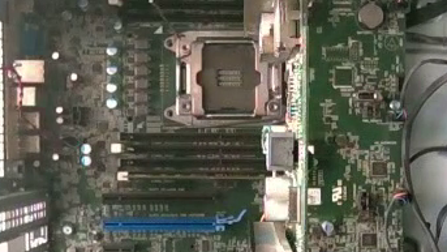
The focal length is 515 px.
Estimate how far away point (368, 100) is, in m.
0.41
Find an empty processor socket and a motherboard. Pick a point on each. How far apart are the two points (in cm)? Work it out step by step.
Empty processor socket: pixel (208, 73), depth: about 40.9 cm
Motherboard: pixel (163, 109), depth: about 41.0 cm
Difference in the image plane: about 4.6 cm
Depth difference = 41.0 - 40.9 = 0.1 cm
Total distance = sqrt(difference in the image plane^2 + depth difference^2) = sqrt(4.6^2 + 0.1^2) = 4.6 cm
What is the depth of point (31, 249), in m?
0.37
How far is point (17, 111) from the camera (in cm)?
38.9
